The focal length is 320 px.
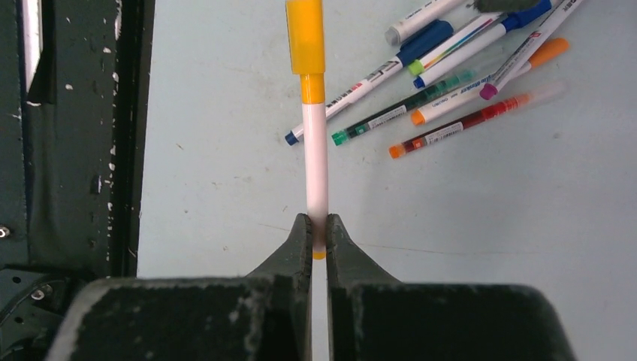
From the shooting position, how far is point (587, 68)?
24.9 cm

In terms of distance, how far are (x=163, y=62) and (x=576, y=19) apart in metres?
0.30

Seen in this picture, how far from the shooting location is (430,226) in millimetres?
283

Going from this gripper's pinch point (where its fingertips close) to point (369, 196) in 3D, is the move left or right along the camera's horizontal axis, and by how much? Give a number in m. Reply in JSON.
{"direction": "right", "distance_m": 0.041}

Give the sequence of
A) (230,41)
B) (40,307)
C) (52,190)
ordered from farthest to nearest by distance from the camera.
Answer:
(40,307) > (52,190) > (230,41)

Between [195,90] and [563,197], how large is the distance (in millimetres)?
320

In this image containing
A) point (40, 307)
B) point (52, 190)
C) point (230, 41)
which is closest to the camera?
point (230, 41)

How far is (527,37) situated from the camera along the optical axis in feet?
0.74

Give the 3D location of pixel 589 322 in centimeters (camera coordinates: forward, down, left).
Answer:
(33.3, 14.7, -27.8)

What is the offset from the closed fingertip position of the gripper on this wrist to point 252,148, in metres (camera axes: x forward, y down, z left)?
(0.102, -0.043, 0.053)

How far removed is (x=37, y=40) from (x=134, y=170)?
103 millimetres

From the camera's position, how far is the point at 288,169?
0.848ft

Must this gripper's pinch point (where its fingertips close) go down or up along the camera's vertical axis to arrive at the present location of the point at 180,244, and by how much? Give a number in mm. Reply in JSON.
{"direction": "down", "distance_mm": 36}

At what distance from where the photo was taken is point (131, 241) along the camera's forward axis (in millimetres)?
270

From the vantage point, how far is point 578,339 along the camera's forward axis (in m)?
0.34

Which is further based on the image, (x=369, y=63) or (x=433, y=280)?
(x=433, y=280)

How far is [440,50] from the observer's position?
0.23m

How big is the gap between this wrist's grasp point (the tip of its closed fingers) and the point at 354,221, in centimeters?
13.2

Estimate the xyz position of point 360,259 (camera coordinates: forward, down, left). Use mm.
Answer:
(91, 22, -11)

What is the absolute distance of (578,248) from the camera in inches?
11.90

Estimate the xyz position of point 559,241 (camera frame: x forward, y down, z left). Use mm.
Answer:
(298, 56, -221)

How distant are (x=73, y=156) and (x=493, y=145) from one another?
1.079ft

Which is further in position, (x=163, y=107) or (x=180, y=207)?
(x=180, y=207)

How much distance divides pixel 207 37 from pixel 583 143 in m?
0.31

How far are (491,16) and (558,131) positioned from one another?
0.372 ft

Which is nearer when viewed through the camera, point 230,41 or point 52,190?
point 230,41

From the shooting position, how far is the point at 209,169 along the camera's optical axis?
0.833 feet
